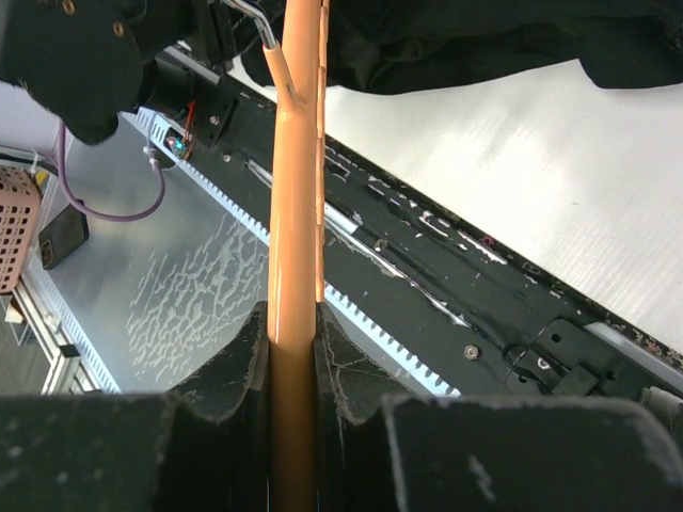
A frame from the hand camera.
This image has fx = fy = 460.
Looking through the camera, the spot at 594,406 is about 3.6 cm away.
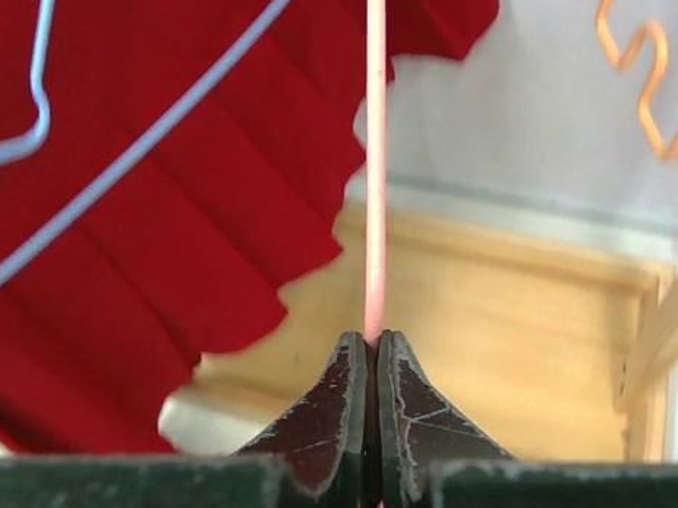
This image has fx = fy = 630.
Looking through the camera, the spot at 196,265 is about 42.6 cm away.
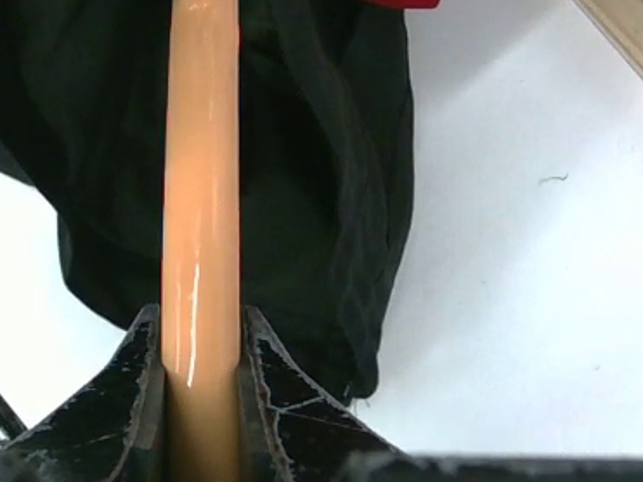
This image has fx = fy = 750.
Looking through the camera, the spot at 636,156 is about 45.1 cm away.
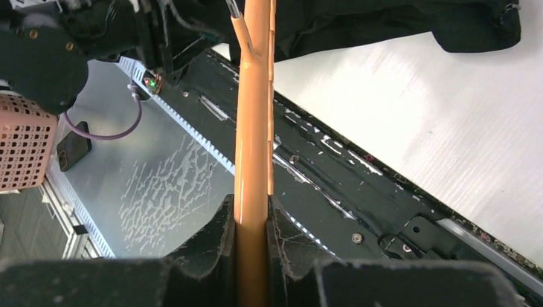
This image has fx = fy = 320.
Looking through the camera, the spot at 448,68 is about 32.5 cm away.
